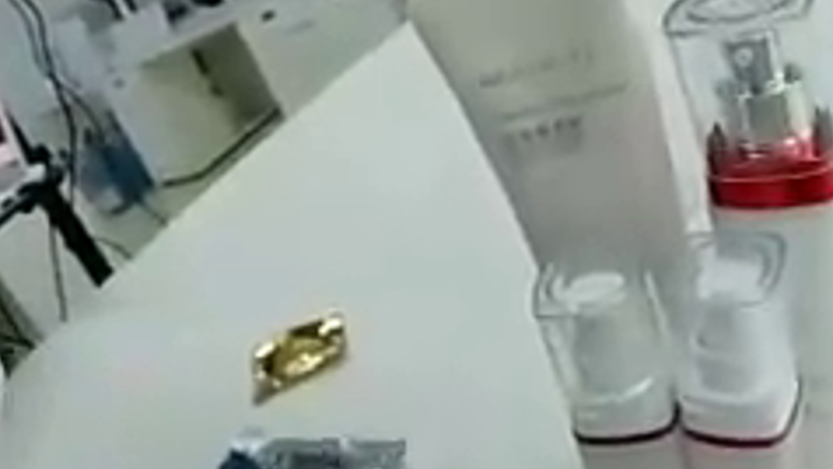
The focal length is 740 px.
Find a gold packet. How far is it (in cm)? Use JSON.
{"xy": [302, 351], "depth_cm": 45.8}
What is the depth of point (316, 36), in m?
2.87
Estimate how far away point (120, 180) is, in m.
4.24
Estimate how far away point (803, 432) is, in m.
0.18
